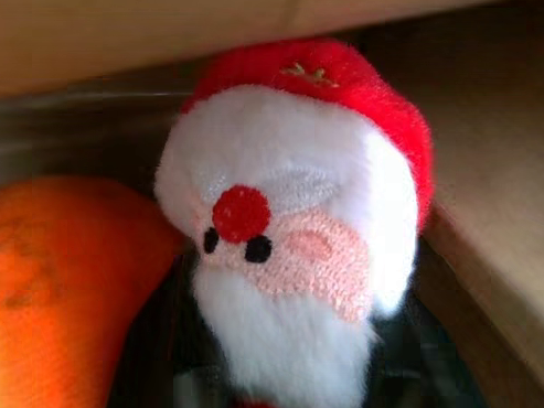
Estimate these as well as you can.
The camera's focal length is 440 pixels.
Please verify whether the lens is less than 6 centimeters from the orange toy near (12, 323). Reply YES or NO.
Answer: NO
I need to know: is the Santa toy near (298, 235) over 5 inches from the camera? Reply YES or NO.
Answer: NO
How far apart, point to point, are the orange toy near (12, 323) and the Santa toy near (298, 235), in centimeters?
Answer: 5 centimeters
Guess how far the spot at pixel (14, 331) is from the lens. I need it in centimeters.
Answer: 7 centimeters
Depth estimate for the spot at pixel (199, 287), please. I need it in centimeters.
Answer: 7 centimeters
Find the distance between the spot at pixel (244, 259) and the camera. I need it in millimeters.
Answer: 68 millimeters
